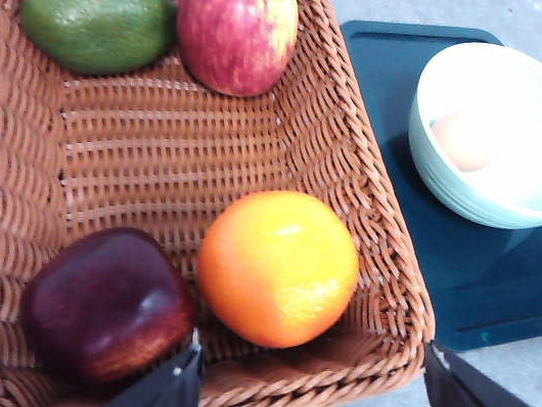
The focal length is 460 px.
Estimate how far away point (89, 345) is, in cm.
17.7
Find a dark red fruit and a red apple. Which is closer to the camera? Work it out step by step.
Dark red fruit: pixel (106, 304), depth ≈ 17.9 cm
Red apple: pixel (236, 40), depth ≈ 25.7 cm
Compare the depths: 17.9 < 25.7
Answer: dark red fruit
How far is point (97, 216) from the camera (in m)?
0.25
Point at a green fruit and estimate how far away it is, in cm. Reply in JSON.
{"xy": [98, 30], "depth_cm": 25.1}
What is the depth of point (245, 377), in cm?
20.3
